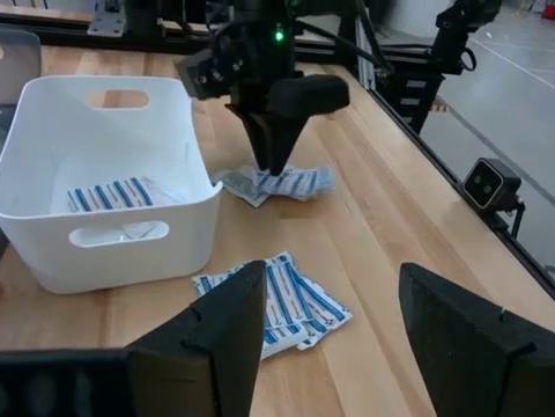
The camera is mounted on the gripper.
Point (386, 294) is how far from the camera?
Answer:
I'd estimate 12.2 inches.
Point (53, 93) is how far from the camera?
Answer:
I'd estimate 13.8 inches.
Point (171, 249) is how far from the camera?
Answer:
I'd estimate 10.6 inches.
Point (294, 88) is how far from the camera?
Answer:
I'd estimate 11.6 inches.
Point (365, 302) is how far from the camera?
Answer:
I'd estimate 11.8 inches.
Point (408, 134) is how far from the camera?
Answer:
I'd estimate 21.3 inches.
